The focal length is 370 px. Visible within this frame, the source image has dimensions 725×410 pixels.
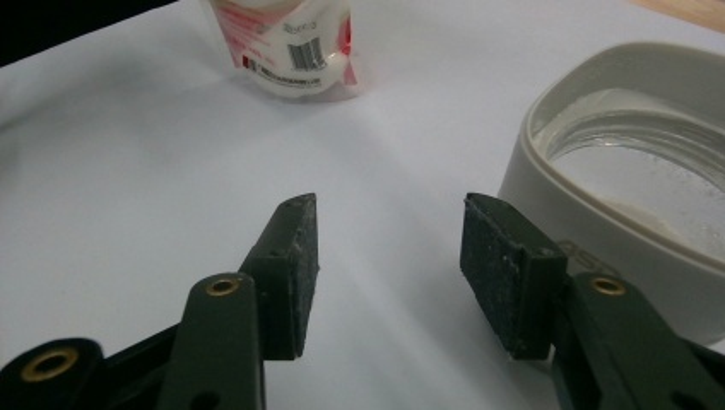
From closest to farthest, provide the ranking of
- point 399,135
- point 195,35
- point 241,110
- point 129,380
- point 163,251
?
point 129,380
point 163,251
point 399,135
point 241,110
point 195,35

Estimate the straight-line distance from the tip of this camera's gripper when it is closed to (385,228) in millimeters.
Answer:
100

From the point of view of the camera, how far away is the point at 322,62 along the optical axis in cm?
24.6

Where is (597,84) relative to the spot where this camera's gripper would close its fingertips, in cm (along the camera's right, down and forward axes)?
(7.0, -4.7, 1.0)

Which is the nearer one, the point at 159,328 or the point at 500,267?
the point at 500,267

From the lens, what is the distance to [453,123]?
0.255 m

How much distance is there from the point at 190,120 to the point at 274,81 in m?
0.079

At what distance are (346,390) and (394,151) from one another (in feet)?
0.480

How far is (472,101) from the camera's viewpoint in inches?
10.47

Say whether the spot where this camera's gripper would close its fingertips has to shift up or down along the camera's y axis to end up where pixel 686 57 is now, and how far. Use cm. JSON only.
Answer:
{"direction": "up", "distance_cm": 5.2}

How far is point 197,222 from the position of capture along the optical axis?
23.2cm

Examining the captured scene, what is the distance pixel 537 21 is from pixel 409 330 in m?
0.288

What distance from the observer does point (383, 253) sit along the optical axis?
0.203 m

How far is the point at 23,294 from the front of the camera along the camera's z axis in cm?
21.8

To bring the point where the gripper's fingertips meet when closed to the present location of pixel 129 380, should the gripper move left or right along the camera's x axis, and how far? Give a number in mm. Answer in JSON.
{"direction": "left", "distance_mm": 47}

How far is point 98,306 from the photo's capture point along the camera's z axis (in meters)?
0.206

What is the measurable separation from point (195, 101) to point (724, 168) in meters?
0.324

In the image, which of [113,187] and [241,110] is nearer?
[113,187]

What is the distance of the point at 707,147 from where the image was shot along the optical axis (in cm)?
12.0

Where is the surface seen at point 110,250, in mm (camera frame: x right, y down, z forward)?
(-155, 28, 228)

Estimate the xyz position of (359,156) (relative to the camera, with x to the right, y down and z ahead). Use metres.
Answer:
(-0.001, -0.032, 0.247)

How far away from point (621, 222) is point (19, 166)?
15.17 inches

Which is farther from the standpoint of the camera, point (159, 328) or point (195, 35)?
point (195, 35)

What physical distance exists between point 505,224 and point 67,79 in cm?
43.1

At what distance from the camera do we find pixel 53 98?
13.24 inches

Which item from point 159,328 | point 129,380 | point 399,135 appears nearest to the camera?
point 129,380

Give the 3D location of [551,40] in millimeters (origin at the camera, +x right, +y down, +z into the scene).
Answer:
(153, -133, 297)
